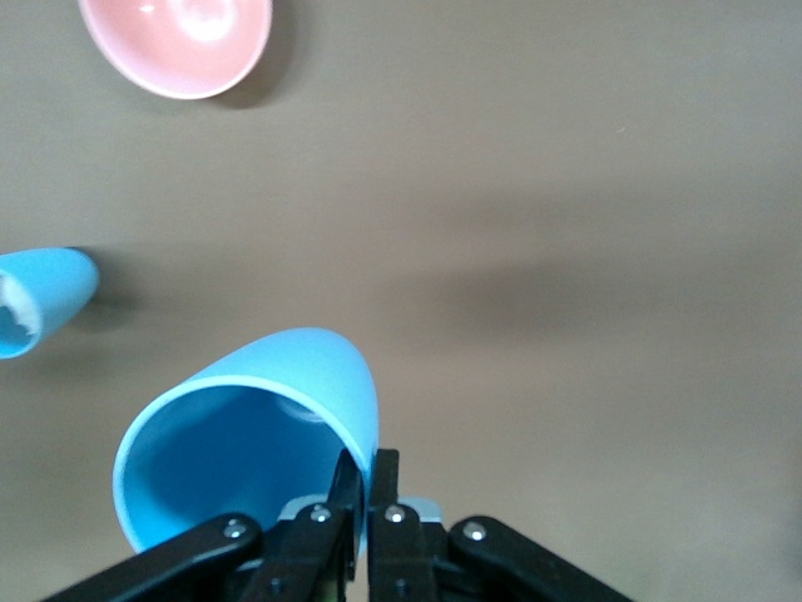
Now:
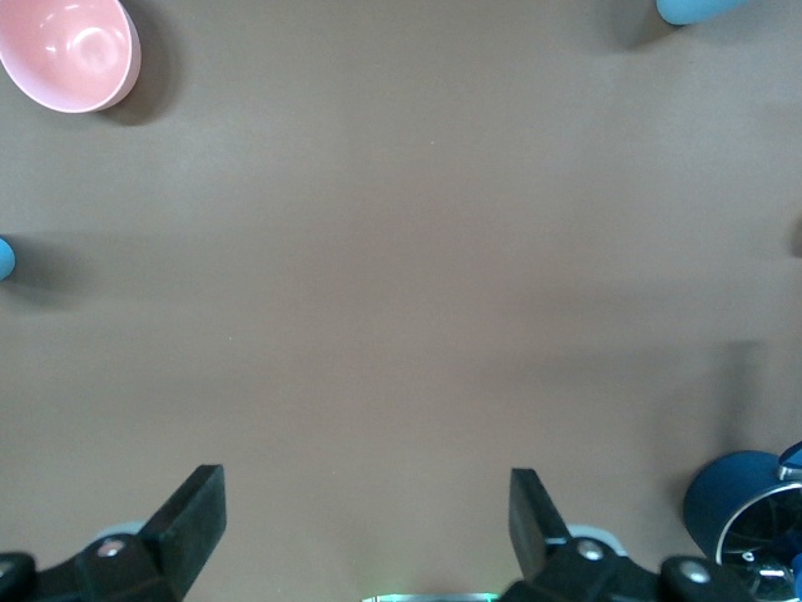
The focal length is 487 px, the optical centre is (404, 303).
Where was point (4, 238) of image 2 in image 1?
[81, 251]
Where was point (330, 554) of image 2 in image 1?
hidden
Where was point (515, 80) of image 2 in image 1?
[727, 54]
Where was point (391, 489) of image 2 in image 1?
[526, 509]
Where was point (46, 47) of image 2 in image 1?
[142, 6]
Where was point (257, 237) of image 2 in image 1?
[397, 245]
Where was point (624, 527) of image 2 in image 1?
[763, 537]
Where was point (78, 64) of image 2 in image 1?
[180, 28]
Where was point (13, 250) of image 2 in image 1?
[95, 264]
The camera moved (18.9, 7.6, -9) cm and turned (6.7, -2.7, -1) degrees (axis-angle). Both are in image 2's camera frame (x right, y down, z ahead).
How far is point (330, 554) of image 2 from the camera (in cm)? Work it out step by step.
Same point in image 1: hidden, so can't triangulate
Depth by eye ≈ 67.1 cm
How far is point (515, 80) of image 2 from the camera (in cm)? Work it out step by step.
Same point in image 1: (727, 54)
Lens distortion: small
With the camera's turn undone = (727, 54) rotated by (-6.7, 2.7, 1) degrees = (747, 121)
Shift in x = 747 - 515 = 232 px
Pixels from centre = 747 - 404 = 343 px
Depth = (focal length × move right - pixels from centre × move ahead) / shift = (487 × 18.9 - 343 × (-9)) / 232 = (9204.3 - (-3087)) / 232 = 12291.3 / 232 = 53.0 cm
